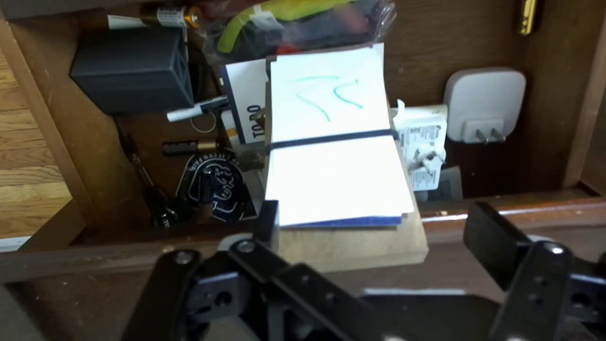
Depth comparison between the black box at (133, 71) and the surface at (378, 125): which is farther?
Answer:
the black box at (133, 71)
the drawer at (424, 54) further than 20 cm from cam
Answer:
yes
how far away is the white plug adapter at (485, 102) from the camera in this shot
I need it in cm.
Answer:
27.9 cm
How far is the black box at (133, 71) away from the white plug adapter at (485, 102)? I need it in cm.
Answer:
26.9 cm
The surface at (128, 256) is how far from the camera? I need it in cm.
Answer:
20.4 cm
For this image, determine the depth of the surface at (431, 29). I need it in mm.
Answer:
272 mm
